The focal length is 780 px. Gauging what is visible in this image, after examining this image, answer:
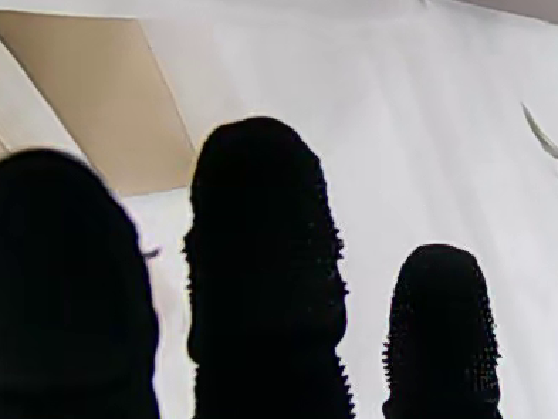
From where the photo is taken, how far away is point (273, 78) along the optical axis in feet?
1.844

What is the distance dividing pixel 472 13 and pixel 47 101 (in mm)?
459

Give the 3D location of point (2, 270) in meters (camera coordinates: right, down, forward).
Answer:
(-0.025, 0.006, 0.076)

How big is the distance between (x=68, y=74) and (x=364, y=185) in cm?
22.7

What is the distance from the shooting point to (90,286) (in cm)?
7.7

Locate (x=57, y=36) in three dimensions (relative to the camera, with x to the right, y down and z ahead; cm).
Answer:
(-12.2, -9.8, 46.8)

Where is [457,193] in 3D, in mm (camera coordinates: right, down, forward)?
(157, -14, 660)

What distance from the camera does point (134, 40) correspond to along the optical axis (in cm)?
50.0

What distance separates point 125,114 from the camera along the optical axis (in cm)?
48.2

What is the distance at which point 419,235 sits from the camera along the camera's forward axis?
60.9cm

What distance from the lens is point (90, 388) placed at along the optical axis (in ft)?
0.261

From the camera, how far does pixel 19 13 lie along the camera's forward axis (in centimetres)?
45.3

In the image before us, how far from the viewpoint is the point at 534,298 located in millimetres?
686

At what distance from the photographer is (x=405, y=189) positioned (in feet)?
2.019
